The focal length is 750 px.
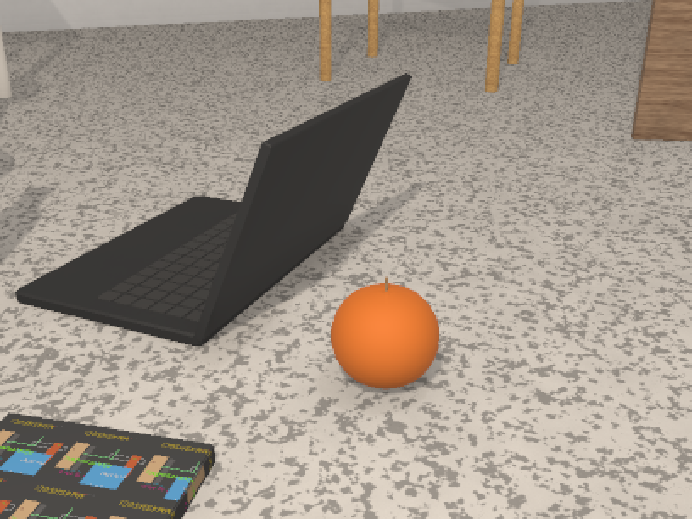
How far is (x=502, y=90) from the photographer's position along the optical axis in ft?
5.327

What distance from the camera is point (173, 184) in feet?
3.344

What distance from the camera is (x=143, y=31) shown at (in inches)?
100.94

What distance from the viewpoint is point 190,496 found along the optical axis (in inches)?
17.75

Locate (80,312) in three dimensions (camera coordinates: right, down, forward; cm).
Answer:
(-23.5, 4.7, 66.1)

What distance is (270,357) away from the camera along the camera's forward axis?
0.608m

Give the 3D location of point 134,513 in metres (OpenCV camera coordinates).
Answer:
(-0.120, 0.144, 0.425)

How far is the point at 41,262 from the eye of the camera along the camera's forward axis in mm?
778

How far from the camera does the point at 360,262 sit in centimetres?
78.3

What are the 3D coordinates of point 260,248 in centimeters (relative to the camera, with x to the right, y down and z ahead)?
(-7.1, -0.9, 62.3)

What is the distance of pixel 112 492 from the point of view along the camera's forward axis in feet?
1.445

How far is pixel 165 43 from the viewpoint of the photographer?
2.294 m
